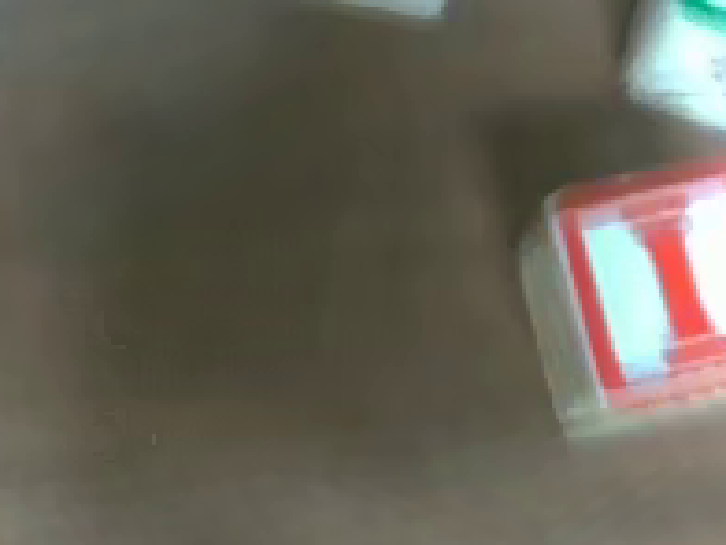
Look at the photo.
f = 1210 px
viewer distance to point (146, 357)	19.3 centimeters
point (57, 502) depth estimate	18.7 centimeters
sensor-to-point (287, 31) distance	20.7 centimeters
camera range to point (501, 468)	19.1 centimeters
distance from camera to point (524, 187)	20.2 centimeters
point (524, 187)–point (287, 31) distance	4.7 centimeters
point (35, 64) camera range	20.4 centimeters
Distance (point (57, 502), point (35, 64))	7.3 centimeters
